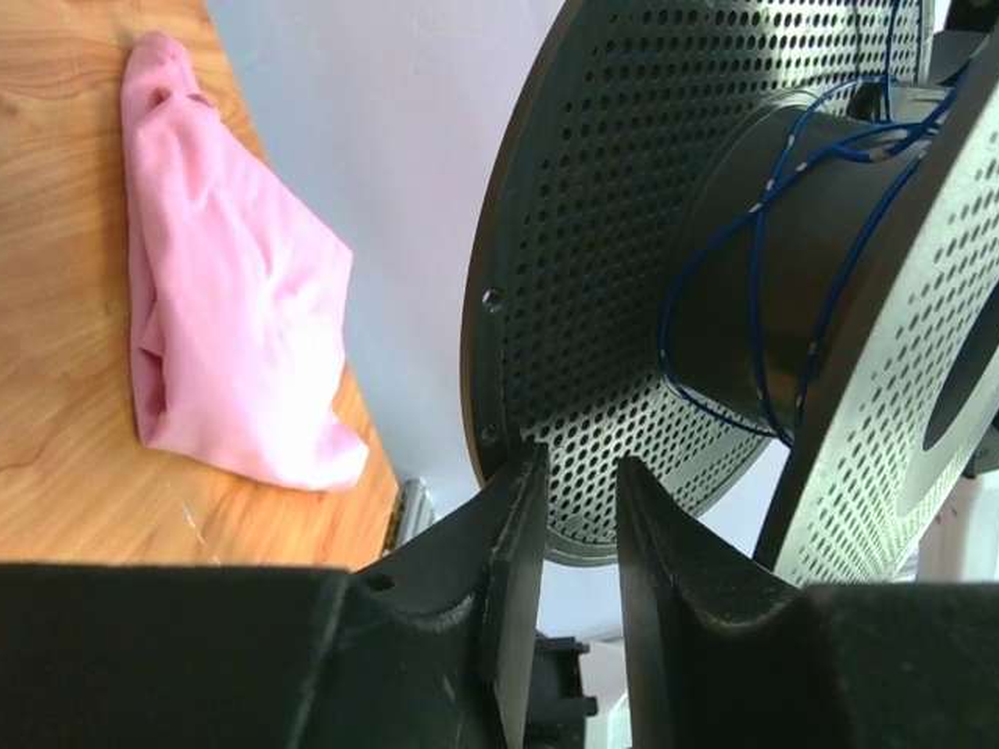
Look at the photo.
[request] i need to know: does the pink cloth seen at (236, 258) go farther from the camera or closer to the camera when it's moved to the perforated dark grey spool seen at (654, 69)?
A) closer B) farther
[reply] A
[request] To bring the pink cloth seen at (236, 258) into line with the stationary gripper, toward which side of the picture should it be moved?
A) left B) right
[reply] B
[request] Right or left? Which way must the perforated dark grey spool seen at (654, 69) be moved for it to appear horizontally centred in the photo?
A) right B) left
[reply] B
